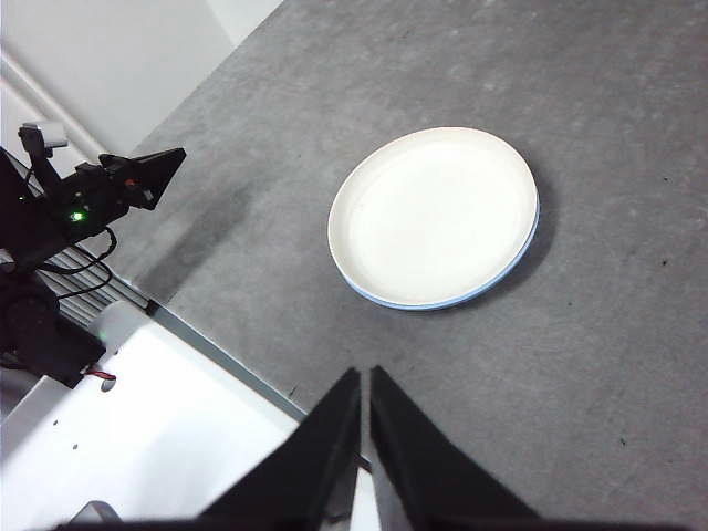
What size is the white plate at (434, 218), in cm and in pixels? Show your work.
True span ~ 19.8 cm
Edge pixels: (335, 260), (532, 176)
Apparent span = sqrt((532 - 335)**2 + (260 - 176)**2) = 214 px
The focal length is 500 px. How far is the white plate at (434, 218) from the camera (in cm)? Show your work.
Distance = focal length * true span / apparent span = 500 * 19.8 / 214 = 46.3 cm
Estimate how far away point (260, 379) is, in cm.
47.4
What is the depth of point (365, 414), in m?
0.413
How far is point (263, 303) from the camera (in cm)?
52.5
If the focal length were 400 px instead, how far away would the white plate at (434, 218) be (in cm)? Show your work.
Distance = focal length * true span / apparent span = 400 * 19.8 / 214 = 37.0 cm
